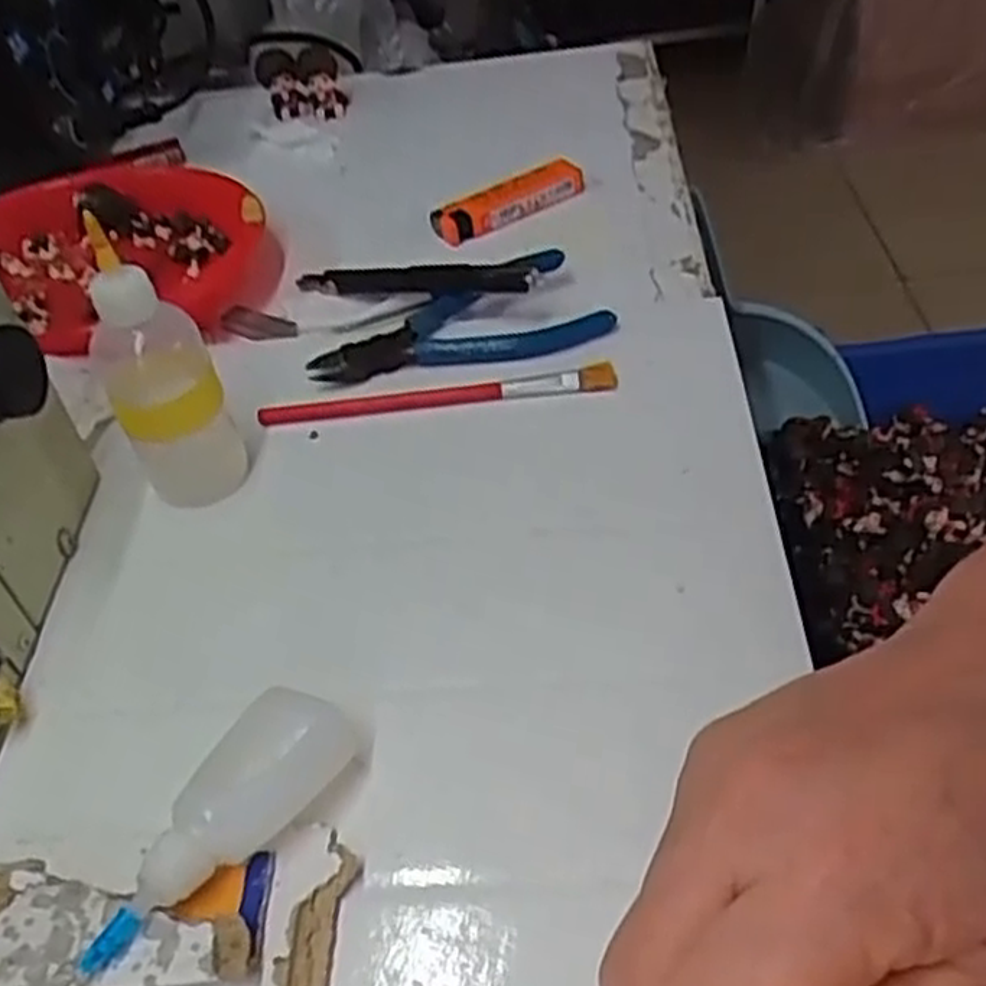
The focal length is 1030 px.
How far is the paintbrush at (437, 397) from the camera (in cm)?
42.0
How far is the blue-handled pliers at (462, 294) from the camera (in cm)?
45.3
